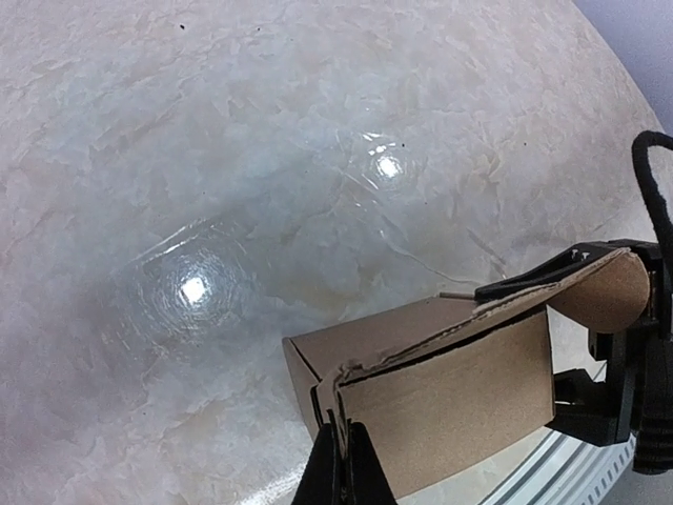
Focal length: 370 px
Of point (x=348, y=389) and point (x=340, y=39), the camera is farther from point (x=340, y=39).
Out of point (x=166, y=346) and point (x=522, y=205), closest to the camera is point (x=166, y=346).
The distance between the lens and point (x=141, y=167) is 22.9 centimetres.
